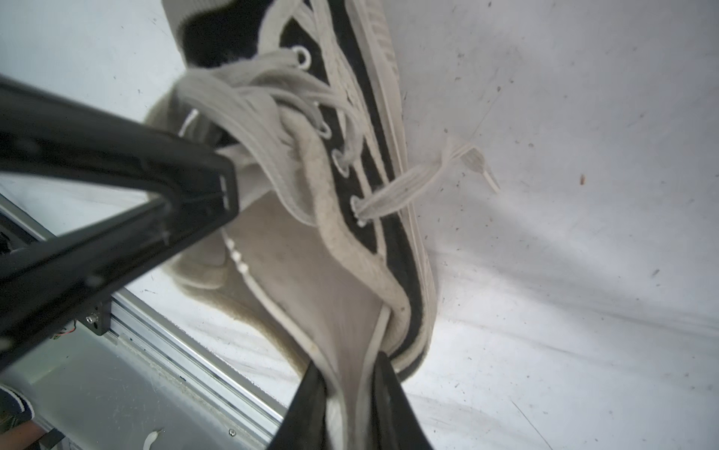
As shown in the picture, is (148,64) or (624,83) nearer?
(624,83)

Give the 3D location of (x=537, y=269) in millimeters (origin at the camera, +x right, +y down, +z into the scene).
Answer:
(110, 24, 146)

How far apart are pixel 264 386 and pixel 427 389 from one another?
16.6 centimetres

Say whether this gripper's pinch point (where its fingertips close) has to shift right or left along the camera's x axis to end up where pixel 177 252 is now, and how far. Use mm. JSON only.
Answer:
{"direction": "left", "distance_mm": 41}

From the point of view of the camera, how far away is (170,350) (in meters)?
0.293

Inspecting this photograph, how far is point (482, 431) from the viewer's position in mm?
196

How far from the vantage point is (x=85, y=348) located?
1.156 ft

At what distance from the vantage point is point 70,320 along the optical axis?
5.0 cm

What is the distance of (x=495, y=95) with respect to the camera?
0.414ft

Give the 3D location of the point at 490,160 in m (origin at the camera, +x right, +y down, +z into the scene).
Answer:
(0.076, -0.032, 0.136)

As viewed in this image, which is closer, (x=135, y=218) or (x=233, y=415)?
(x=135, y=218)

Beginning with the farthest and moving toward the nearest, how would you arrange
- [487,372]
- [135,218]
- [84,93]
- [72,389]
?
1. [72,389]
2. [84,93]
3. [487,372]
4. [135,218]

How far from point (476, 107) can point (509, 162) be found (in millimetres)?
32

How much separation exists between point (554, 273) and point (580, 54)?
0.339ft

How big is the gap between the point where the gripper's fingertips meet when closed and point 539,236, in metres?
0.123

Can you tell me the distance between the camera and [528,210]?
0.452 feet

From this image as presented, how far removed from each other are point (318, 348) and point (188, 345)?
0.915ft

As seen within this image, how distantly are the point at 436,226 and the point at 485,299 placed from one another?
5.6cm

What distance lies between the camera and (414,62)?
0.431ft

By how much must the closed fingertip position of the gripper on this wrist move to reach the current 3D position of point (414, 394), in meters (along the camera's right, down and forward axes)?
(0.053, 0.078, 0.109)

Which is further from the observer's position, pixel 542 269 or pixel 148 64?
pixel 148 64

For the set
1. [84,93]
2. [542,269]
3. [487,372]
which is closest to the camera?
[542,269]

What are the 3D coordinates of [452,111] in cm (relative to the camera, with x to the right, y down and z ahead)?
(5.5, -5.6, 13.4)

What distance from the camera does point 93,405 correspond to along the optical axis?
0.409 m

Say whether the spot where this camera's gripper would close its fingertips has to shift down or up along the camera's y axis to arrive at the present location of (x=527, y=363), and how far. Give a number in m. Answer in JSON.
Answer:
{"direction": "down", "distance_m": 0.035}

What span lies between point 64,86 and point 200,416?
1.172 feet

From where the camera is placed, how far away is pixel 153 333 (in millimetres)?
293
